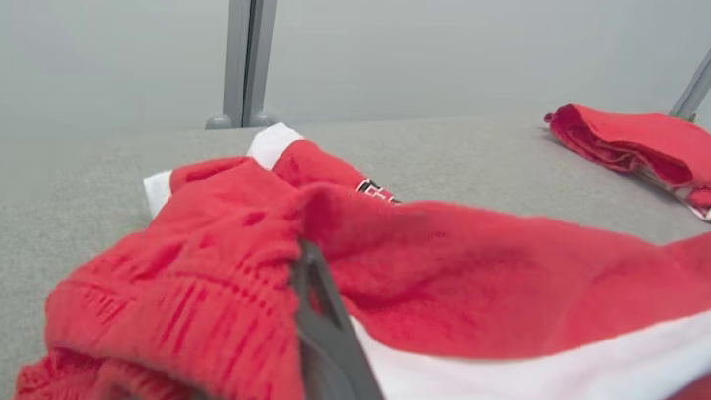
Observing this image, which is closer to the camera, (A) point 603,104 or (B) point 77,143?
(B) point 77,143

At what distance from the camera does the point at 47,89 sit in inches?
22.00

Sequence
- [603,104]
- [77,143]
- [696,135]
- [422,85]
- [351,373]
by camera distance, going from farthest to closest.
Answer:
[603,104] → [422,85] → [696,135] → [77,143] → [351,373]

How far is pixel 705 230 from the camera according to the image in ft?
1.29

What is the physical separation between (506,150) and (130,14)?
1.506ft

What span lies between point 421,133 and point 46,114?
1.549ft

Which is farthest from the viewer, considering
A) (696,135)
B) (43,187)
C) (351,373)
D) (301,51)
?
(301,51)

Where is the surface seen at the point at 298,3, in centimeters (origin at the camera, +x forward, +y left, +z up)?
(66.2, 7.9, 26.7)

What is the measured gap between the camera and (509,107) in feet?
3.19

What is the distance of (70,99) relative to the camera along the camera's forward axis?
57.9 cm

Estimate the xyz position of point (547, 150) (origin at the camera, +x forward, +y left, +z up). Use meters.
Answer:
(0.468, -0.175, 0.045)

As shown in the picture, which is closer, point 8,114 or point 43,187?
point 43,187

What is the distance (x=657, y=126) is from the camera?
50.8cm

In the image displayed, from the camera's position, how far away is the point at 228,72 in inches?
26.28

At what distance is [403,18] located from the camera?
0.75 metres

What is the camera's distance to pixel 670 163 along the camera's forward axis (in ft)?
1.39

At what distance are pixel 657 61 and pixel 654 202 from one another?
0.83m

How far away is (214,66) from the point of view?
2.131 ft

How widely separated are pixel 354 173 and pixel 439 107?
2.098ft

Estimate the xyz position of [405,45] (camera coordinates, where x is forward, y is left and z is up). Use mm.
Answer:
(780, -76, 242)

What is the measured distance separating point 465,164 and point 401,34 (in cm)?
42.9

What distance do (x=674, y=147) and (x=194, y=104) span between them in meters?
0.56

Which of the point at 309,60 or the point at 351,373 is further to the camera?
the point at 309,60
